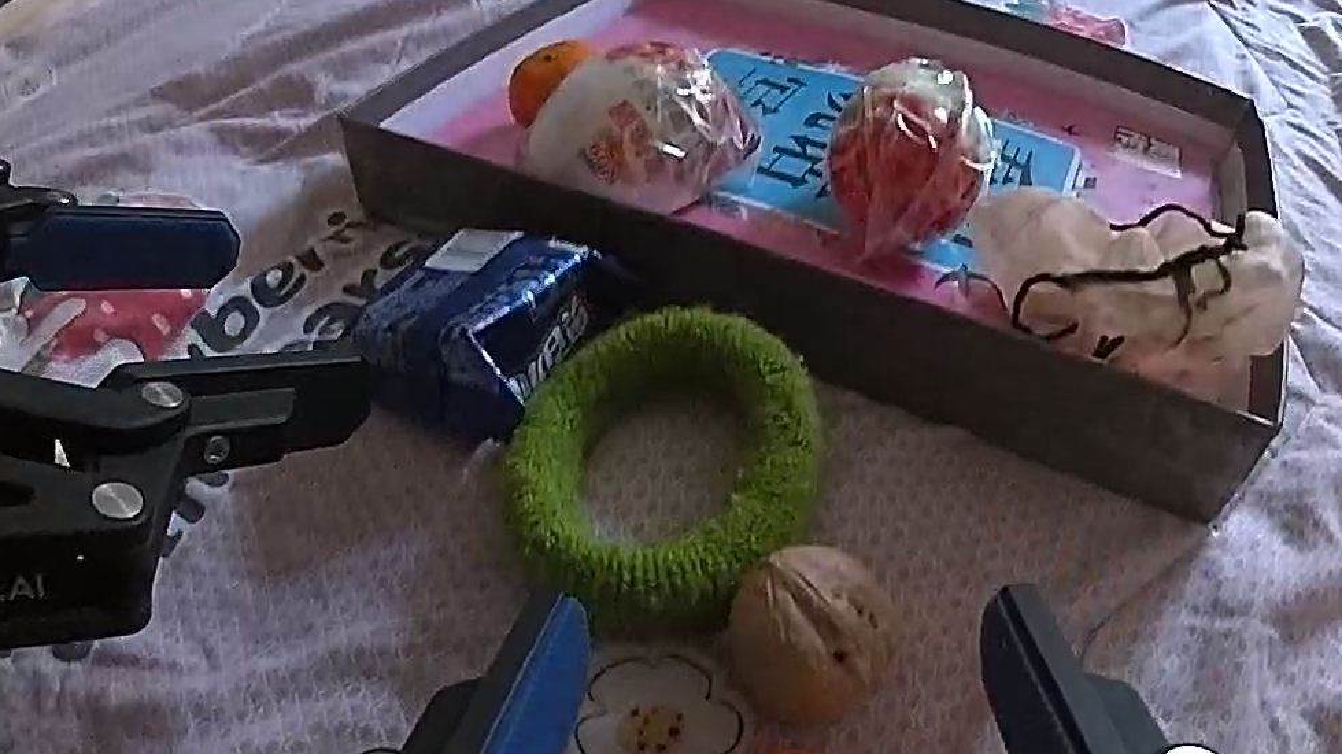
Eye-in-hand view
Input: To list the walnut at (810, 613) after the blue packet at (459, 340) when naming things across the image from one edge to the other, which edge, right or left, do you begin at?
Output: left
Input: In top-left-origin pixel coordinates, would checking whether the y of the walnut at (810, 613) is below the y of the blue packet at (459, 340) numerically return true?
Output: no
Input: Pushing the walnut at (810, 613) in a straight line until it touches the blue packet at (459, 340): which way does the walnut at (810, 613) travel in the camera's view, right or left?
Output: left
